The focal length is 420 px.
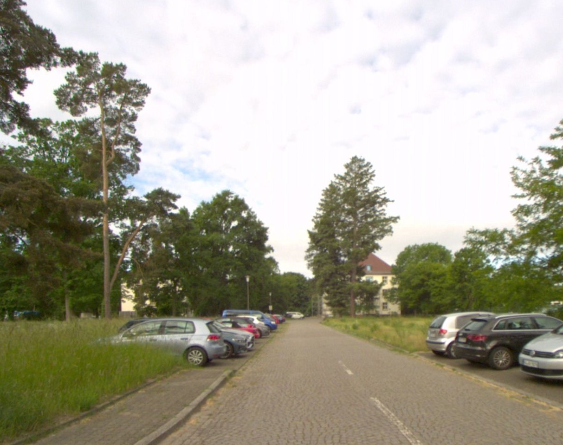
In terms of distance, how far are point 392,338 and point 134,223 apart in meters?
46.7

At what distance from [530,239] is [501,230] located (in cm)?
111

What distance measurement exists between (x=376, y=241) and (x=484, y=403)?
67.0m

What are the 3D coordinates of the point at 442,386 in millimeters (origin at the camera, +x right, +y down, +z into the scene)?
(3585, 3583, 8611)

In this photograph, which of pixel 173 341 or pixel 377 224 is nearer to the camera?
pixel 173 341

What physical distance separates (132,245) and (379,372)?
5591 cm

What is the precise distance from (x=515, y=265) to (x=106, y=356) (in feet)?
46.1

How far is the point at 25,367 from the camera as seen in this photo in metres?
6.11

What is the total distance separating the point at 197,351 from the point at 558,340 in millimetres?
9303

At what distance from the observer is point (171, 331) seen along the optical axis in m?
12.5

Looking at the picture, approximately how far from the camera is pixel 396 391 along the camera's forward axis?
8.10 m

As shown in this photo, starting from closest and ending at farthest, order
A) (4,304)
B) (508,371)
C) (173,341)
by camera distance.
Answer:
(508,371) → (173,341) → (4,304)

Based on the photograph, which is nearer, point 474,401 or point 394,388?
point 474,401

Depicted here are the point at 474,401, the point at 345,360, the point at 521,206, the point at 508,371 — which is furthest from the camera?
the point at 521,206

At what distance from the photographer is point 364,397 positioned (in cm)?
757

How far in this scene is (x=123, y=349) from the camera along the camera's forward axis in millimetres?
9590

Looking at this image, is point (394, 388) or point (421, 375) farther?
point (421, 375)

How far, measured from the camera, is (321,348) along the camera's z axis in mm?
17852

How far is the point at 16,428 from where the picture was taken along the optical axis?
192 inches

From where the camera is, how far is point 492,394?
794 cm

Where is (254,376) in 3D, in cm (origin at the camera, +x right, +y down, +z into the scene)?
(-74, 419, 1111)

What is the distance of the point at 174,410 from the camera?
6.86m

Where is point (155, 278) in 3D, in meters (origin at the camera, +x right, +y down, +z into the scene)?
(-17.61, 8.18, 61.06)
